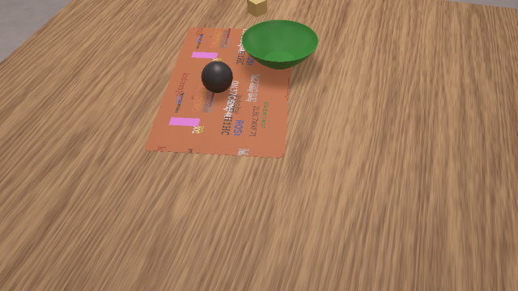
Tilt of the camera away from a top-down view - 45°
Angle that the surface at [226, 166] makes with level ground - 0°
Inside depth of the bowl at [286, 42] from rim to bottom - 42mm
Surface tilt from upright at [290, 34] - 42°
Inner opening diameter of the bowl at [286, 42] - 128mm
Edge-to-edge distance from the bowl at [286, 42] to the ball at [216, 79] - 41mm
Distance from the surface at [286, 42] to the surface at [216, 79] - 181mm
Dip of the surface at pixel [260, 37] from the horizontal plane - 48°
